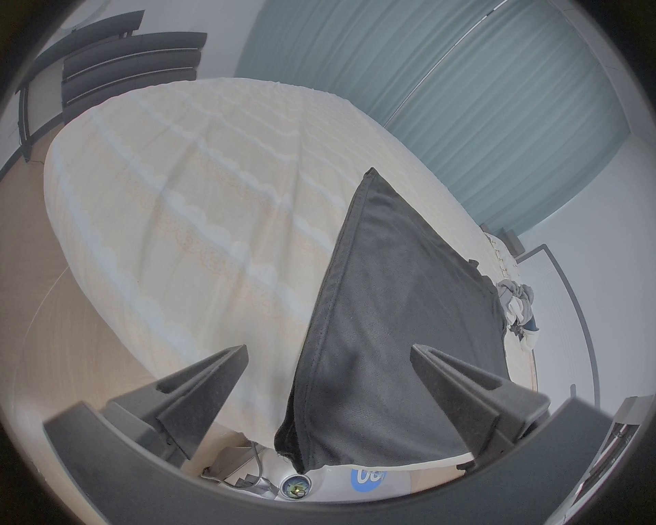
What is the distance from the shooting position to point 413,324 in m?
0.191

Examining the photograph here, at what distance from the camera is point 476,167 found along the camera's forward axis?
1104mm

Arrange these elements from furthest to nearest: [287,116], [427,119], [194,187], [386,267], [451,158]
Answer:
[451,158]
[427,119]
[287,116]
[386,267]
[194,187]

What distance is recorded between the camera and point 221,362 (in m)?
0.068

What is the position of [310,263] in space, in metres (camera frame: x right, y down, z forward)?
(-0.016, 0.001, 0.166)

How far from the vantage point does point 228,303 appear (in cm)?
11.5

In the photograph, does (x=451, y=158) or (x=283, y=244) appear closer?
(x=283, y=244)

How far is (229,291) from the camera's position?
0.119 m

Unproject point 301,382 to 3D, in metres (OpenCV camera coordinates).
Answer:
(-0.019, 0.086, 0.111)

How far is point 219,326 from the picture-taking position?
4.15 inches

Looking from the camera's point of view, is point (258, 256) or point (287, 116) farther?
point (287, 116)

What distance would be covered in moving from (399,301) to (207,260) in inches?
7.73

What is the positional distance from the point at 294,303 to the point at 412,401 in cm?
15.7

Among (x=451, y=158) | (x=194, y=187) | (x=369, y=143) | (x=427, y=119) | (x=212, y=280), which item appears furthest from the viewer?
(x=451, y=158)

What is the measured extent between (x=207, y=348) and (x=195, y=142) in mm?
225

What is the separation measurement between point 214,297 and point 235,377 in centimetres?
5.9

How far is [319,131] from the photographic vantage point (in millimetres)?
339

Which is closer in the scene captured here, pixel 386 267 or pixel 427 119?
pixel 386 267

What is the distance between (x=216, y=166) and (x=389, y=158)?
547 mm

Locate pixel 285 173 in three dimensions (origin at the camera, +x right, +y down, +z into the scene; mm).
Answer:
(-54, -112, 206)

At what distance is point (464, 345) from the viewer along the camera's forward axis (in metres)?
0.237

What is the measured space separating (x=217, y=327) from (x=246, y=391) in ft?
0.158

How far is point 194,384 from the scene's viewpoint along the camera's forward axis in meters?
0.049
